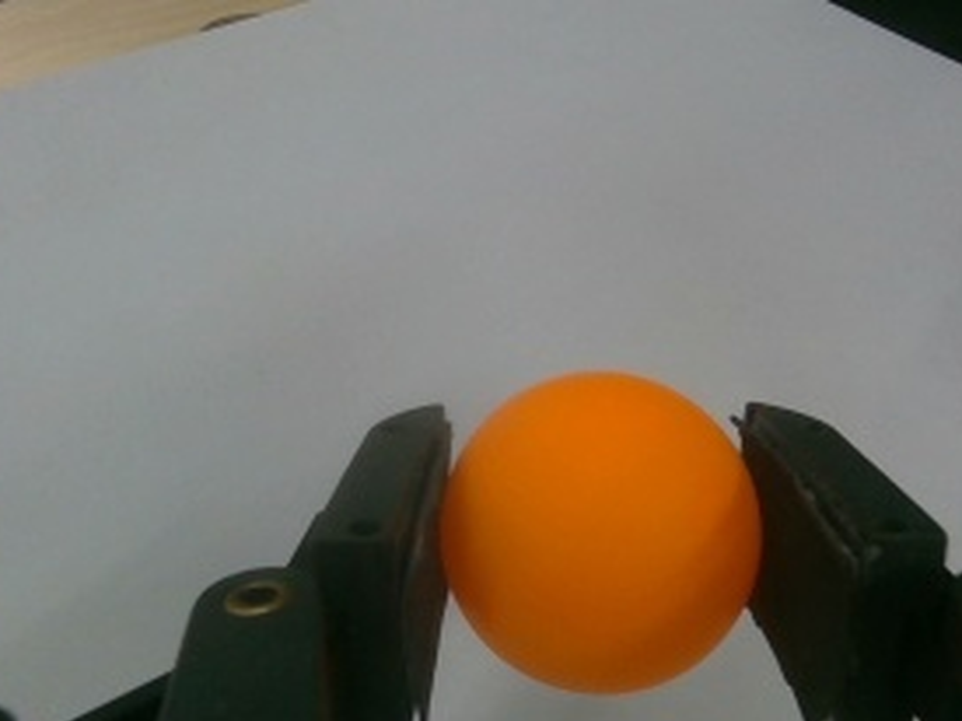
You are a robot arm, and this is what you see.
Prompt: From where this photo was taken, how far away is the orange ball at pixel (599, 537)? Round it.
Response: approx. 3 inches

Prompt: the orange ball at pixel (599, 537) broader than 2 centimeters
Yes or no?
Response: yes

